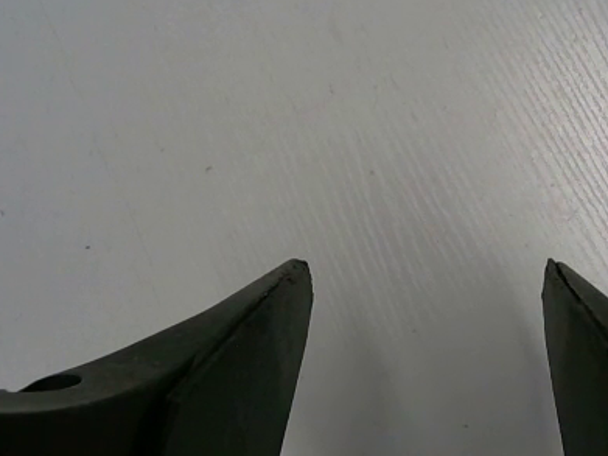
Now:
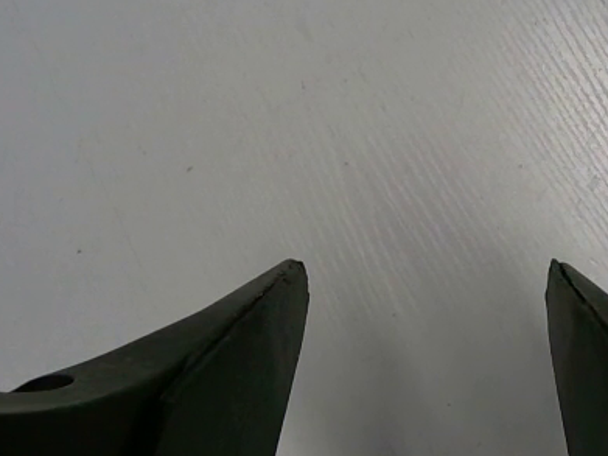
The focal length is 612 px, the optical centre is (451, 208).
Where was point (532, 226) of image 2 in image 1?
[562, 247]
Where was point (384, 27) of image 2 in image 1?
[419, 34]
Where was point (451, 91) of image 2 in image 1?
[485, 104]
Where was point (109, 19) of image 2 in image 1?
[133, 10]
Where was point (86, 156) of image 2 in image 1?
[100, 149]
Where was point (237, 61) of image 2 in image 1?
[264, 60]
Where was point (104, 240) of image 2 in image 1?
[115, 237]
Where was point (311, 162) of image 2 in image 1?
[336, 169]
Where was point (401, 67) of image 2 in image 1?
[435, 77]
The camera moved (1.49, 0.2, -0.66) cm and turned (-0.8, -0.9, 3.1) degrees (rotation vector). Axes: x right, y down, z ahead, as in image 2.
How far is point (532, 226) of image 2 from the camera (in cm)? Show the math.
Same point in image 1: (562, 247)
Lens distortion: small
With the camera's turn undone = (562, 247) rotated by (0.8, 0.9, -3.1) degrees = (574, 232)
Parallax in x = 574 - 532 = 42 px
Pixels from centre = 574 - 451 = 123 px
Depth = (focal length * move right - pixels from centre * move ahead) / parallax = (612 * 1.49 - 123 * (-0.66)) / 42 = (911.88 - (-81.18)) / 42 = 993.06 / 42 = 23.6 cm
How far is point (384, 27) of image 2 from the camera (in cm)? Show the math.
Same point in image 1: (419, 34)
Lens distortion: small
With the camera's turn undone = (419, 34) rotated by (0.8, 0.9, -3.1) degrees = (419, 27)
Parallax in x = 419 - 384 = 35 px
Pixels from centre = 419 - 451 = -32 px
Depth = (focal length * move right - pixels from centre * move ahead) / parallax = (612 * 1.49 - (-32) * (-0.66)) / 35 = (911.88 - 21.12) / 35 = 890.76 / 35 = 25.5 cm
